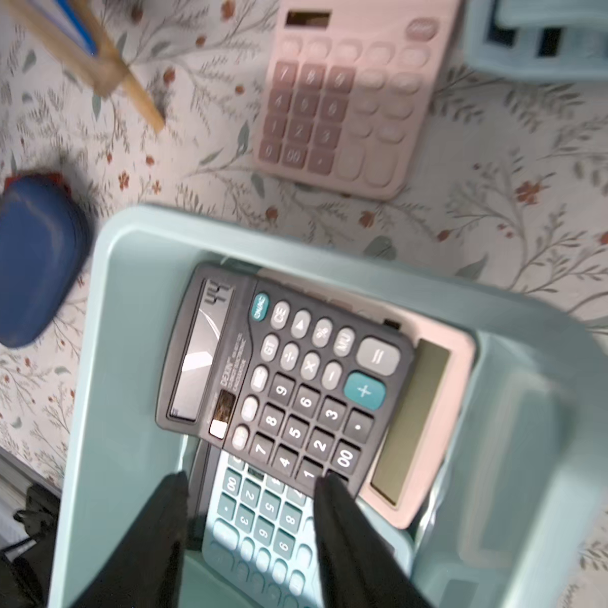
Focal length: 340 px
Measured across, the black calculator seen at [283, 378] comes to 0.145 m.
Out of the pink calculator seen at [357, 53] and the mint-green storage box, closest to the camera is the mint-green storage box.
